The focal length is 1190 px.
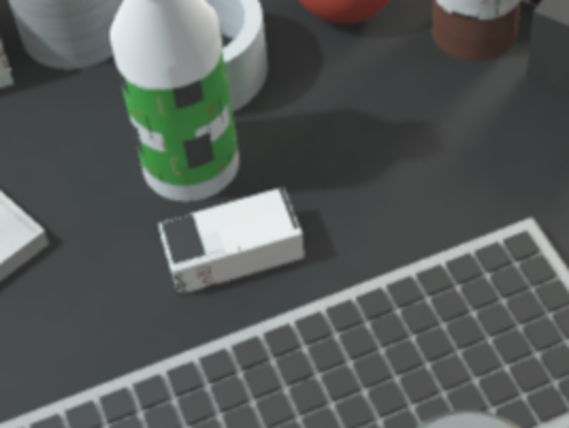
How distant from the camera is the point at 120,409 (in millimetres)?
651

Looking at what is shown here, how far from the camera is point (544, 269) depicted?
685 mm

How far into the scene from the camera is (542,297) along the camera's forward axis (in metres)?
0.67

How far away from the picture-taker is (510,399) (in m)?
0.64

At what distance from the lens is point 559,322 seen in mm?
663

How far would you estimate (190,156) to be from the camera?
0.72 meters
